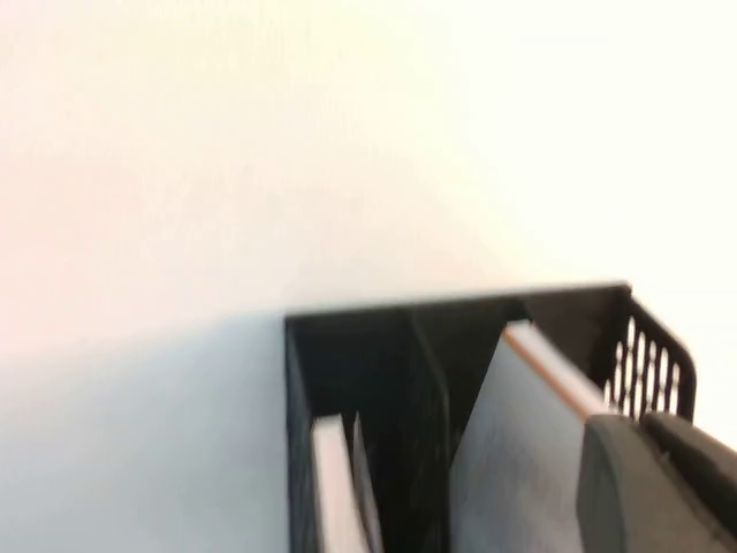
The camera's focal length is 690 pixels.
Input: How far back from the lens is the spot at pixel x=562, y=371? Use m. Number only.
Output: 0.40
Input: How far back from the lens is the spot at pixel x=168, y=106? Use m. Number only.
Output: 0.38
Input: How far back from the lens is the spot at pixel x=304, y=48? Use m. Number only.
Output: 0.38
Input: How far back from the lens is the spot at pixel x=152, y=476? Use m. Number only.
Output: 0.54
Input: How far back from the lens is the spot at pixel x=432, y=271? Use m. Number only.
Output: 0.48
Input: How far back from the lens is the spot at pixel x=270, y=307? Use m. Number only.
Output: 0.46
